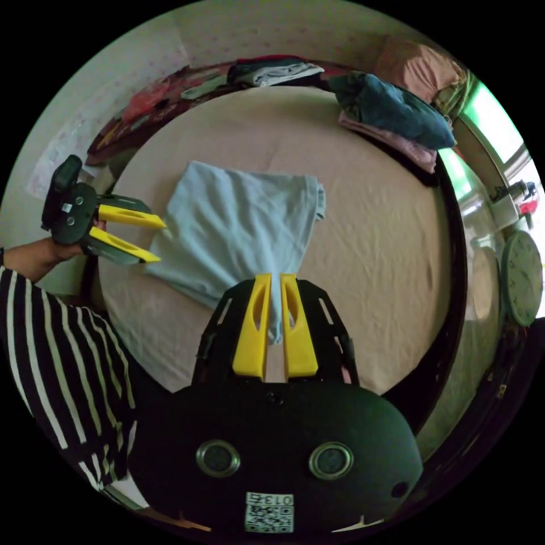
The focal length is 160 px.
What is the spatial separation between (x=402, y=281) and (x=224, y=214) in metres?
0.351

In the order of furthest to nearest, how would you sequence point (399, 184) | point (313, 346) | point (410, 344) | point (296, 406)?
point (399, 184) → point (410, 344) → point (313, 346) → point (296, 406)

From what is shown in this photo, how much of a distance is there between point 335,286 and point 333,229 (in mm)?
98

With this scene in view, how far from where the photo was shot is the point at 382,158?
0.904ft

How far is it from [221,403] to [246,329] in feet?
0.123

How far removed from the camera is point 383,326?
0.228 m

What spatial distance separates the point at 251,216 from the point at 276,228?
0.051m

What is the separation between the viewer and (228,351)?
0.066 m

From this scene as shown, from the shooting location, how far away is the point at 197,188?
281mm

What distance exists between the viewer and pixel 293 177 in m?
0.265

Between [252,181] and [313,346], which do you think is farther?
[252,181]

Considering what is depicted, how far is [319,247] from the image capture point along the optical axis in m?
0.252

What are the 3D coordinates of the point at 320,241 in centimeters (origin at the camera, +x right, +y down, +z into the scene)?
(7.8, -6.1, 25.3)

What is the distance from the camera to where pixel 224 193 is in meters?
0.275

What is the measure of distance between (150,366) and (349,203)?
517 millimetres

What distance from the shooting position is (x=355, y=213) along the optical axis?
25.7 cm

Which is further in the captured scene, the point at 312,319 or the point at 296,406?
the point at 312,319

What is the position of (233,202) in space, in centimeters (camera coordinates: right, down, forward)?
(-7.5, -14.0, 27.0)

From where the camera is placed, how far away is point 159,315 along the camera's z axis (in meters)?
0.251

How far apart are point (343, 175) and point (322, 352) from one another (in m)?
0.343

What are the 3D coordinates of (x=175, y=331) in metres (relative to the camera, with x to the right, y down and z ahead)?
(-0.178, 0.097, 0.246)

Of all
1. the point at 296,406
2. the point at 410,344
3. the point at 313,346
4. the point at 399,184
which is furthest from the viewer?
the point at 399,184

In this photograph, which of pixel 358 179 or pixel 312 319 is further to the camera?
pixel 358 179
